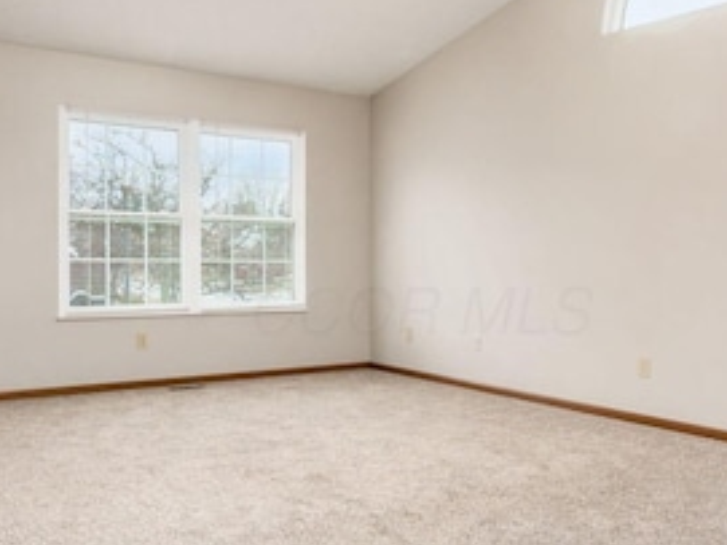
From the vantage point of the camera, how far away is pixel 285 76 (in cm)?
665

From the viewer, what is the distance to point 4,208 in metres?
5.65

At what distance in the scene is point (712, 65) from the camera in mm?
4314

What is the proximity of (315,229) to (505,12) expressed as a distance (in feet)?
7.74

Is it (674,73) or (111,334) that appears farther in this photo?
(111,334)

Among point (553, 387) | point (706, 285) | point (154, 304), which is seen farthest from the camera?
point (154, 304)

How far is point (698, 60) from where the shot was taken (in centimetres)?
438

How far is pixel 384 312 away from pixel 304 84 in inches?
80.3

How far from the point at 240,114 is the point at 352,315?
195cm

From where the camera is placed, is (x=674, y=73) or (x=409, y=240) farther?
(x=409, y=240)

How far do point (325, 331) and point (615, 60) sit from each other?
3370mm

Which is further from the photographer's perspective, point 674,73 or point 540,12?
point 540,12

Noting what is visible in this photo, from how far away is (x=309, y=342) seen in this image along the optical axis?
22.9 feet

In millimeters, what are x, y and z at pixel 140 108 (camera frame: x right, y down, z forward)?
(-1621, -1196, 6191)

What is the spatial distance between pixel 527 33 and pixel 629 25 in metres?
0.87

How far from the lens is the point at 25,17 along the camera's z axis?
17.6 feet

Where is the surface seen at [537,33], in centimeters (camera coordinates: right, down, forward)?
(119, -160, 548)

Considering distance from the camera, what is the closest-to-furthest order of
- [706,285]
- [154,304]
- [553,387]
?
1. [706,285]
2. [553,387]
3. [154,304]

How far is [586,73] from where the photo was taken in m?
5.10

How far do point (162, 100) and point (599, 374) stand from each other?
3.78m

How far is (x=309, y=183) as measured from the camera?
6.92 metres

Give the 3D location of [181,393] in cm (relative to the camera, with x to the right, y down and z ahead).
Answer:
(-129, 88, 589)

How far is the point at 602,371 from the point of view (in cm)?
495
